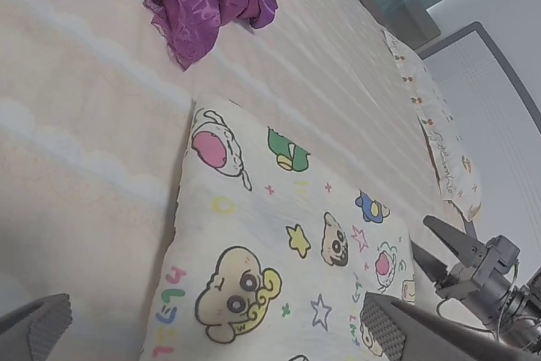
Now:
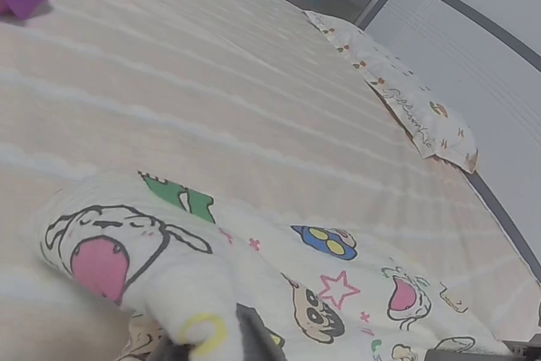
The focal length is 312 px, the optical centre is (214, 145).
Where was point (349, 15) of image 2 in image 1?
[413, 41]
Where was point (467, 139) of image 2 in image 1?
[476, 194]
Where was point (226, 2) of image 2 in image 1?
[338, 14]
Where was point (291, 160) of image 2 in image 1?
[386, 189]
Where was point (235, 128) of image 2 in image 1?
[364, 158]
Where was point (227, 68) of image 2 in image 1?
[354, 99]
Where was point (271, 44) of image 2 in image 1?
[368, 70]
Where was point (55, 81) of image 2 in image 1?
[288, 102]
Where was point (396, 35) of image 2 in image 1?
[449, 77]
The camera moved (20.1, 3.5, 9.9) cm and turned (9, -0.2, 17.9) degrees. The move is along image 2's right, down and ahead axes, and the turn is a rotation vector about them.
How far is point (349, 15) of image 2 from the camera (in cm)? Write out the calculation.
Same point in image 1: (413, 41)
Lens distortion: too large to triangulate
Depth ≈ 149.2 cm
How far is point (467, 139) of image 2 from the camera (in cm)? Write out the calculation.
Same point in image 1: (476, 194)
Lens distortion: too large to triangulate
Depth ≈ 78.1 cm
